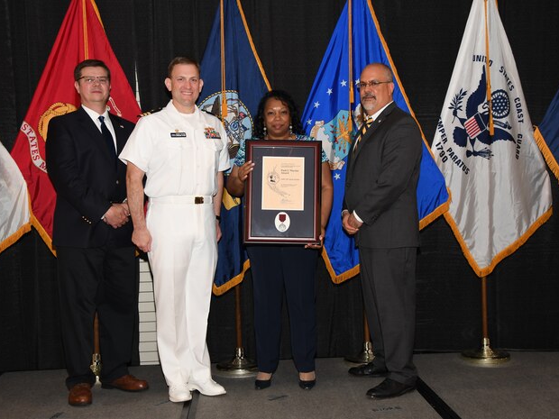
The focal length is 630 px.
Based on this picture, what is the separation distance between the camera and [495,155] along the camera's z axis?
4.45 meters

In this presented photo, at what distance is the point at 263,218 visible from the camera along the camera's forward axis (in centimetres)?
369

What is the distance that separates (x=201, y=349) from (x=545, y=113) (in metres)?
3.02

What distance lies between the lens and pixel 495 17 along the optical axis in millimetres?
4488

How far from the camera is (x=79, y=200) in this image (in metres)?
3.62

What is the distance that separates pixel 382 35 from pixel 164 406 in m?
3.00

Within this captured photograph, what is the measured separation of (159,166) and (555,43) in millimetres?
3241

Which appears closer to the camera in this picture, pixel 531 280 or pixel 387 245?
pixel 387 245

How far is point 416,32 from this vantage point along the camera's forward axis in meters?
4.74

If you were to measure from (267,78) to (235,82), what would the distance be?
32cm

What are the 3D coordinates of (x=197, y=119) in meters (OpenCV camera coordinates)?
(-0.47, -0.52, 3.64)

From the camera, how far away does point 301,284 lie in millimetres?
3768

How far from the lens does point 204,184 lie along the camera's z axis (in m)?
3.56

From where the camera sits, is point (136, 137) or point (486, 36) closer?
point (136, 137)

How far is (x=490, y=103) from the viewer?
14.5 feet

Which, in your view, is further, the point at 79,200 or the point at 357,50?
the point at 357,50

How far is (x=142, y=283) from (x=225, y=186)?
42.5 inches

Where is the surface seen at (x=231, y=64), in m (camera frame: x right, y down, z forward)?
(-0.34, -1.01, 4.39)

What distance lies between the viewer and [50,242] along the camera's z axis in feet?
13.9

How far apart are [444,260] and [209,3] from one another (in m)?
2.62

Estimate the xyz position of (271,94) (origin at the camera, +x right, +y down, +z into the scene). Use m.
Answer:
(-0.05, -0.71, 3.89)
